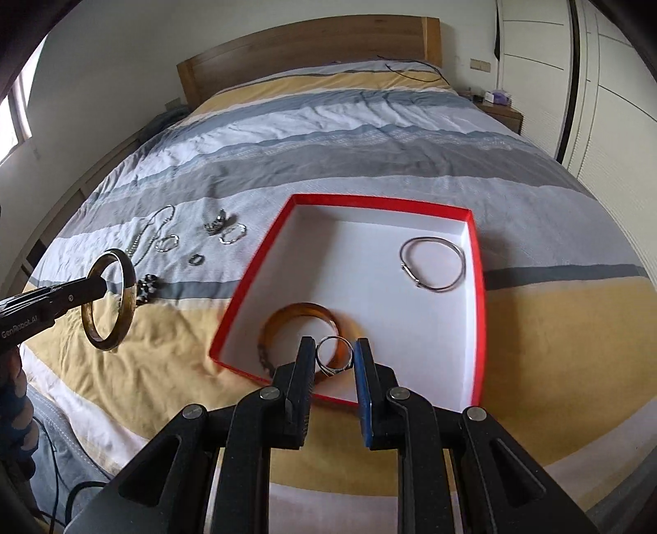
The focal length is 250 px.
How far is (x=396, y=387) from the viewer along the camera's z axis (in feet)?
0.260

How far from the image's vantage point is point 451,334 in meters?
0.202

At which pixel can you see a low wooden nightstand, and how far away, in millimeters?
(503,113), 1070 millimeters

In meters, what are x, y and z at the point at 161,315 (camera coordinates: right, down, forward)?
(-0.207, 0.042, 0.250)

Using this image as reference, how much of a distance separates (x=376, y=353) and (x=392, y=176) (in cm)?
26.5

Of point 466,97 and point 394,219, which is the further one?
point 466,97

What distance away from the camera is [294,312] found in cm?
23.0

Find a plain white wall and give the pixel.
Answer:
(123, 49)

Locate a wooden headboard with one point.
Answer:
[304,49]

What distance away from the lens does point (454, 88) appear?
1274 millimetres

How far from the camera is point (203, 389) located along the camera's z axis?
18.9cm

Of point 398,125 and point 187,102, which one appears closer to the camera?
point 398,125

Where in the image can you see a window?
(21, 111)

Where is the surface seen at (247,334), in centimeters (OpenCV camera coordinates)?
(-8.0, 5.1, 22.1)

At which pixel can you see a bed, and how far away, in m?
(370, 136), 0.469 m

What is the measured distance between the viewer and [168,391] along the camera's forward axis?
0.188 meters

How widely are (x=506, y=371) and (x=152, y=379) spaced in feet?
1.088

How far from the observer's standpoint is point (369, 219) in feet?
0.941

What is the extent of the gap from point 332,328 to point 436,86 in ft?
4.415

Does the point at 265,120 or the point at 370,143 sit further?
the point at 265,120

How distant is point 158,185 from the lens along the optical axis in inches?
20.39

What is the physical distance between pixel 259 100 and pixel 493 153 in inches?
45.95
